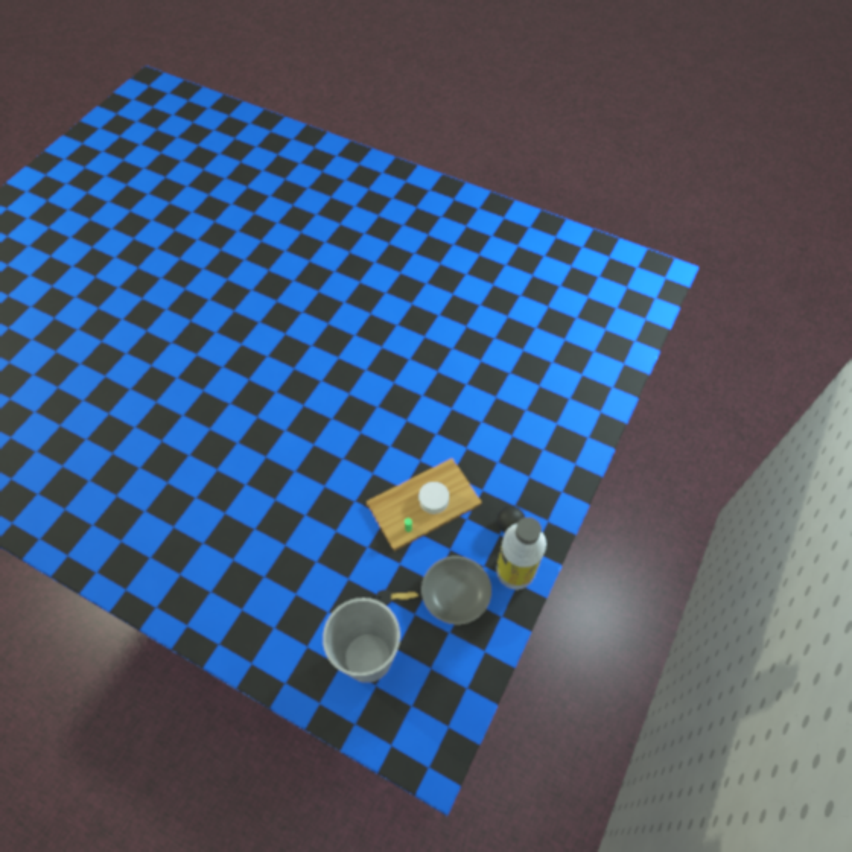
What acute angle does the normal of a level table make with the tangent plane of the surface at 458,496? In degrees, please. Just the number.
90

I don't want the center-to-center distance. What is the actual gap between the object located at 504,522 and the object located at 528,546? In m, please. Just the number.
0.019

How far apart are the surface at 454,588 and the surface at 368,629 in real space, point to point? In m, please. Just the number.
0.126

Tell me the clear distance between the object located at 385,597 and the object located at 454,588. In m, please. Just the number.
0.015

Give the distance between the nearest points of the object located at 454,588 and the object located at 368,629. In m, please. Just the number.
0.061

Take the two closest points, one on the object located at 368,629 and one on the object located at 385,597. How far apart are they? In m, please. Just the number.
0.037

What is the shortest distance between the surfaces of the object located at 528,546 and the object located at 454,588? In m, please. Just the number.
0.016

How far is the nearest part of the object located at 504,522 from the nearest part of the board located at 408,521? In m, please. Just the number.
0.032

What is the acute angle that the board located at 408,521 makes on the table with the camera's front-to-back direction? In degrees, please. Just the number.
60

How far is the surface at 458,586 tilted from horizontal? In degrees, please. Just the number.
0

